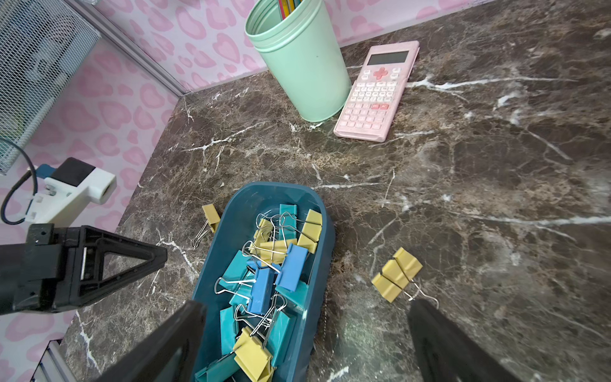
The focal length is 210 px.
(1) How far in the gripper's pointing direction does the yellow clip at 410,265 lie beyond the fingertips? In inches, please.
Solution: around 4 inches
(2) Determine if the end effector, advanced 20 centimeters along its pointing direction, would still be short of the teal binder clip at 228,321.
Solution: no
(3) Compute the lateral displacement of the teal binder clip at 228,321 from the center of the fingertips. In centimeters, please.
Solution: left 10 centimeters
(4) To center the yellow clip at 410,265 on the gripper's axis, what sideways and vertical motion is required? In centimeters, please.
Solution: right 11 centimeters and down 7 centimeters
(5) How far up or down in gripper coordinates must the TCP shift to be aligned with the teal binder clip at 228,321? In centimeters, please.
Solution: down 19 centimeters
